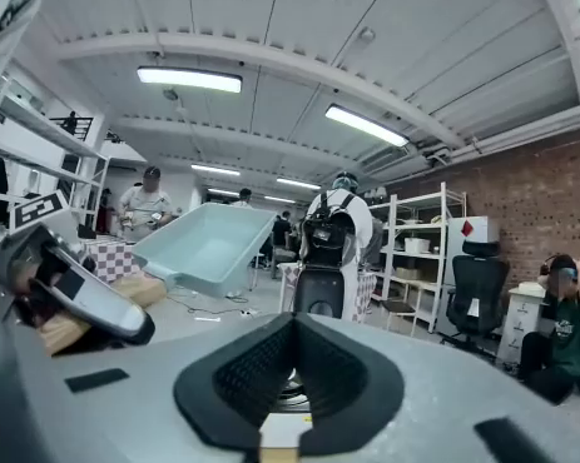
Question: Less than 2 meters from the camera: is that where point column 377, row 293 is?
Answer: No.

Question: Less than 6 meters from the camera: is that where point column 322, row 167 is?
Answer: Yes.

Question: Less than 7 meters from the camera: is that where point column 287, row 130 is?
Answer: Yes.

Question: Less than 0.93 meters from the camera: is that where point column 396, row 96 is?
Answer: No.

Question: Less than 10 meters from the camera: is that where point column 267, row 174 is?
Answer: Yes.

